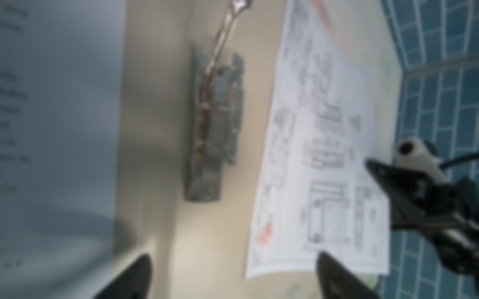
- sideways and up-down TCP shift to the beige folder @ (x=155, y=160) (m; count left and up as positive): 0.049, 0.040
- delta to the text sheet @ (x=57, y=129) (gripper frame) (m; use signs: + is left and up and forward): 0.083, 0.065, 0.018
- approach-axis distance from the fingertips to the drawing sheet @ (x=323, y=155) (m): 0.153
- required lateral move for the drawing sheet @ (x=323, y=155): right
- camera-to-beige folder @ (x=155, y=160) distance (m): 0.108
